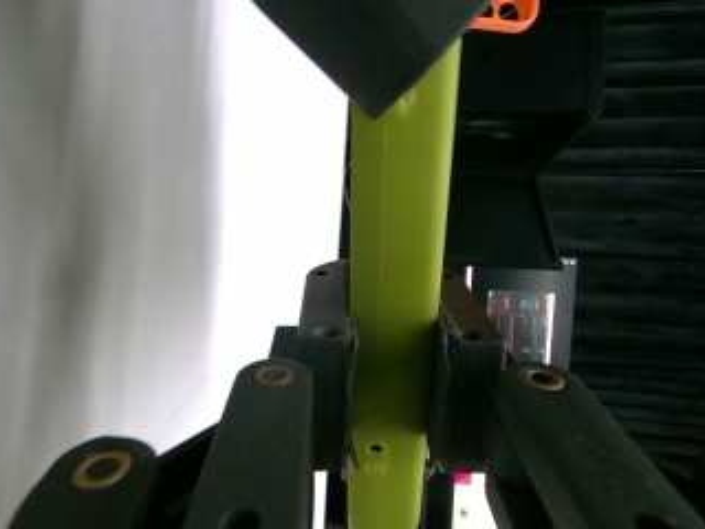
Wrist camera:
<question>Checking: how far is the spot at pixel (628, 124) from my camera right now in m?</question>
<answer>2.15 metres.</answer>
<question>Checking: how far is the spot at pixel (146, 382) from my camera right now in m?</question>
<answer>About 0.16 metres from the camera.</answer>
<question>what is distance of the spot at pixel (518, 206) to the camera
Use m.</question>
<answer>Estimated at 1.59 metres.</answer>
